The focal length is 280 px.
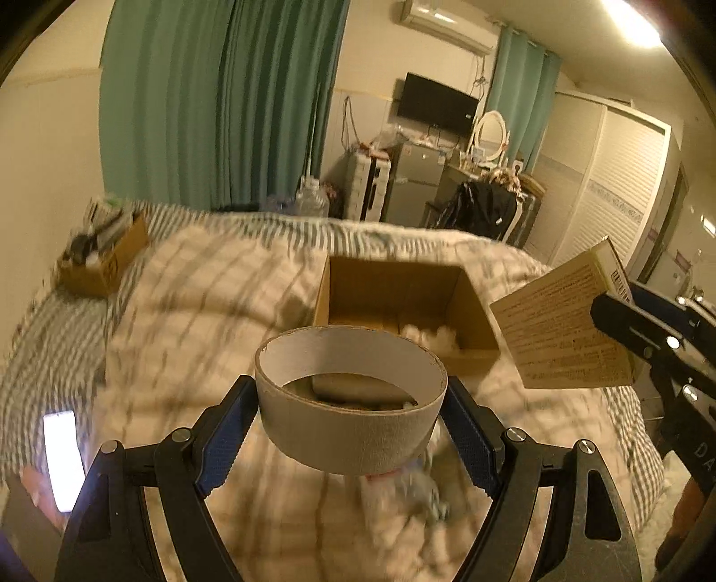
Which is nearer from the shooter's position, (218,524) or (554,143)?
(218,524)

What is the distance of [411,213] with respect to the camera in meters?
2.140

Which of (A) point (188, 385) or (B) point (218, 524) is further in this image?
(A) point (188, 385)

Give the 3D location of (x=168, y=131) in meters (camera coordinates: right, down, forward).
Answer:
(-0.927, -0.902, 0.981)

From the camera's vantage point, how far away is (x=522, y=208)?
221.3cm

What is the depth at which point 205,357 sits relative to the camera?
272 millimetres

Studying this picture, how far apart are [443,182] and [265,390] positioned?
2.491 meters

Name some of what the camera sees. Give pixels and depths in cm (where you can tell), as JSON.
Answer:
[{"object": "wide tape roll", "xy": [349, 425], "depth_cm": 7.9}, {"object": "lit phone", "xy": [63, 457]}, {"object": "carton", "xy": [560, 323]}, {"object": "open cardboard box", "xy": [403, 287], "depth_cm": 44.2}]

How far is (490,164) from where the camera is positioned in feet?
6.948

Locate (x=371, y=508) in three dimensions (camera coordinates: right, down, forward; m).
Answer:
(0.020, 0.173, 0.190)

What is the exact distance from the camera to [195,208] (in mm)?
1667

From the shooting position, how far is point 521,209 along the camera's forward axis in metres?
2.205

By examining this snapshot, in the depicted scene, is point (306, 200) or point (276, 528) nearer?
point (276, 528)

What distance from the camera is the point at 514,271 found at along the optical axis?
50.7 cm

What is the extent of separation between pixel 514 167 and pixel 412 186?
134.0 centimetres

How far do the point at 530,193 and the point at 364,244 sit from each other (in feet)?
8.396

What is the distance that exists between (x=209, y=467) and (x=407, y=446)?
6.6 centimetres

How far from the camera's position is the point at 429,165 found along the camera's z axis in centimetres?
192.3
